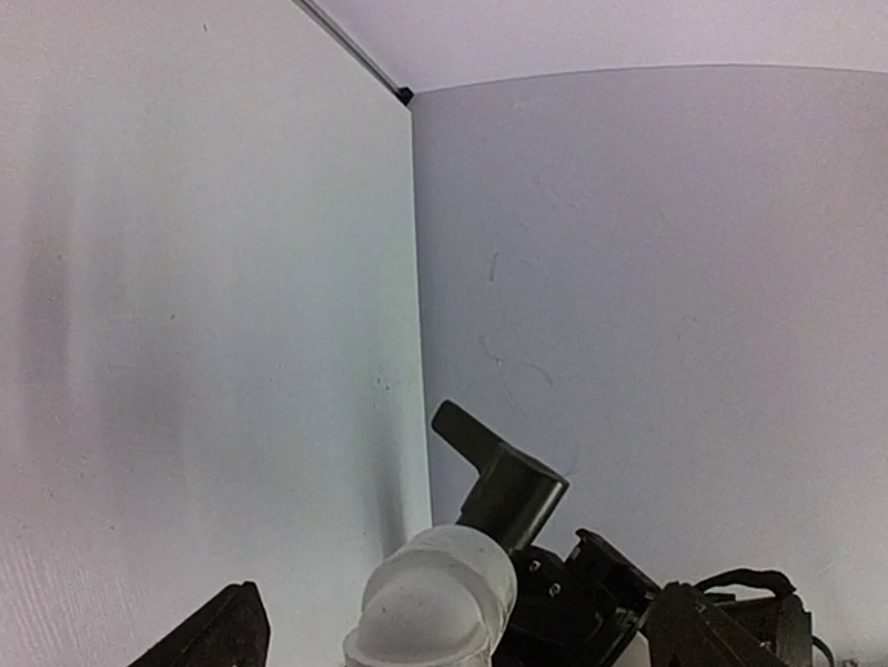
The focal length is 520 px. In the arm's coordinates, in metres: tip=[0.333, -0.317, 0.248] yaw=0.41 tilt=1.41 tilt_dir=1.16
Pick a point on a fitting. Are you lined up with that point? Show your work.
Fitting: at (432, 620)
Where the gripper would land if lowered straight down: (413, 610)
Error right in the image ≈ 0.003 m
Error up in the image ≈ -0.003 m
Image right, in the arm's axes = (cos(yaw), sin(yaw)) = (cos(0.41), sin(0.41)) = (0.917, 0.399)
Image up, in the arm's axes = (-sin(yaw), cos(yaw)) = (-0.399, 0.917)
Move = error right × image right + error up × image up = 0.003 × (0.917, 0.399) + (-0.003) × (-0.399, 0.917) = (0.004, -0.002) m
Goal = tip + move = (0.333, -0.317) + (0.004, -0.002) = (0.337, -0.319) m
Distance to move = √(0.004² + (-0.002)²) = 0.004 m
Lined up (within 0.02 m)? 0.004 < 0.02, so yes
